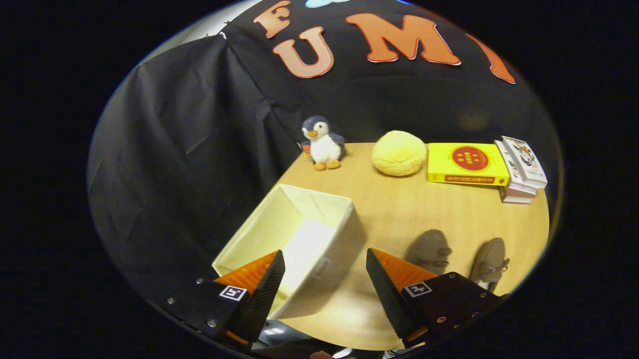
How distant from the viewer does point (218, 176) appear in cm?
77.5

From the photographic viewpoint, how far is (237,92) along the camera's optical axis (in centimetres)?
72.2

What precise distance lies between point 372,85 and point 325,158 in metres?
0.400

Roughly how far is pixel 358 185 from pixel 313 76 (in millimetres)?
627

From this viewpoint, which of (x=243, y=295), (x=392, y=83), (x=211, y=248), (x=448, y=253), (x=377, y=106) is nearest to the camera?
(x=243, y=295)

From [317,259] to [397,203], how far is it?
305mm

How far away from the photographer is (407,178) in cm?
45.9

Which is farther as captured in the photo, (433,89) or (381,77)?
(381,77)

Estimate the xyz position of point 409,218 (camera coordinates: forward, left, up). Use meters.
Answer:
(0.366, -0.215, -0.093)

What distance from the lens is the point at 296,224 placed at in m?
0.444

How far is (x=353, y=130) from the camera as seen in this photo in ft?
2.503

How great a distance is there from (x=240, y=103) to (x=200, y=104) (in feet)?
0.840

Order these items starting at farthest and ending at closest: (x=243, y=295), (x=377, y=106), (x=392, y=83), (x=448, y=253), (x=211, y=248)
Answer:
(x=211, y=248) → (x=377, y=106) → (x=392, y=83) → (x=448, y=253) → (x=243, y=295)

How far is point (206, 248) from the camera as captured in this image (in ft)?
2.276

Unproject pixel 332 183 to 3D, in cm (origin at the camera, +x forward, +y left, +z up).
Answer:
(57.5, -3.0, 1.1)

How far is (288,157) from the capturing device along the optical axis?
3.509 ft

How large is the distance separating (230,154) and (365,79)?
0.816 metres

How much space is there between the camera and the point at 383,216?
0.402 m

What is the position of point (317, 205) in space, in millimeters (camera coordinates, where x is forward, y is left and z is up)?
(345, 15, -47)

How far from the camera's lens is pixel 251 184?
938 millimetres

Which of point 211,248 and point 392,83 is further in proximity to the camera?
point 211,248

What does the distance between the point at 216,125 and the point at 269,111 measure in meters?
0.332

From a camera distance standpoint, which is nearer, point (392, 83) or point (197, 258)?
point (392, 83)
